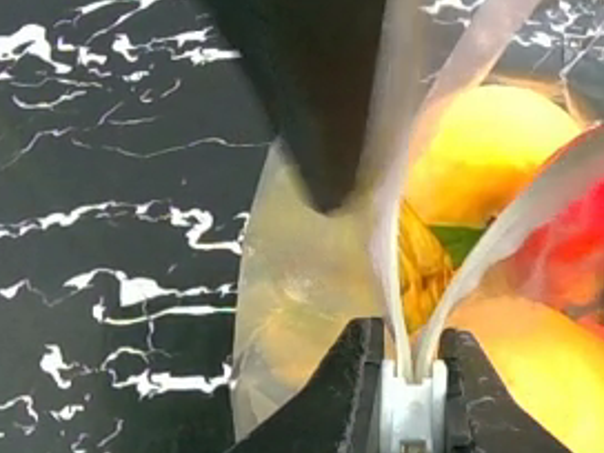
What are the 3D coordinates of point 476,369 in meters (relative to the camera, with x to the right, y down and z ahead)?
(0.025, 0.020, 0.120)

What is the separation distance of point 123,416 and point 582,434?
24.5 centimetres

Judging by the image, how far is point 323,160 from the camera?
0.502 ft

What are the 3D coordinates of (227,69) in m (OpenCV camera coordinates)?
(-0.039, -0.084, 0.479)

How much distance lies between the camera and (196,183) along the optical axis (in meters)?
0.443

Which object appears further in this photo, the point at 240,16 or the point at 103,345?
the point at 103,345

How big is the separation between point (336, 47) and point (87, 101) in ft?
1.211

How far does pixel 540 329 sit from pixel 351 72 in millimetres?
86

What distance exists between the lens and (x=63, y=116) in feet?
1.585

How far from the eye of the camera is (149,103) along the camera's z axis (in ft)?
1.564

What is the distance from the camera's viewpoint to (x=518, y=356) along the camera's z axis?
0.190 m

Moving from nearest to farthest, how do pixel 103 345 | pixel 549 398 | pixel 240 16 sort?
1. pixel 240 16
2. pixel 549 398
3. pixel 103 345

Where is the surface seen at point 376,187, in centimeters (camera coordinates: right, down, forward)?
(1.4, -0.7, 16.6)

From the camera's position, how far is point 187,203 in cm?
43.7

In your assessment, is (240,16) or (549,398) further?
(549,398)

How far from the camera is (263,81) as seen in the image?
139mm

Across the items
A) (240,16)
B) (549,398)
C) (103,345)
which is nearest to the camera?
(240,16)

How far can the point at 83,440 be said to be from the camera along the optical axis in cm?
38.2

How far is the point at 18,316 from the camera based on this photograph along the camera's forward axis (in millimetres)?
422

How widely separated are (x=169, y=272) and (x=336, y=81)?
0.941ft

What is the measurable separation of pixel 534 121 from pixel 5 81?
0.331 meters

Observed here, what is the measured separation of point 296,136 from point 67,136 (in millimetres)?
350
